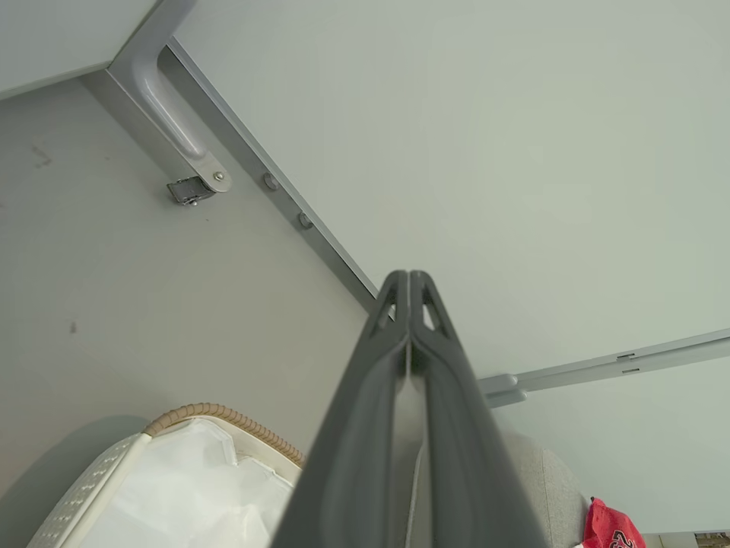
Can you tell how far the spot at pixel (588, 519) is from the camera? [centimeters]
~53.7 cm
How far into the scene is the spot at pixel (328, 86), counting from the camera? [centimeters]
~54.5 cm
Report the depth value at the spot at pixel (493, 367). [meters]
~0.859 m
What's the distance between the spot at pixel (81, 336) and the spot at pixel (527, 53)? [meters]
~0.631 m
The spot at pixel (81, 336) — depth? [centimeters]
~43.5 cm
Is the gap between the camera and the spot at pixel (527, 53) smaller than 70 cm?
Yes
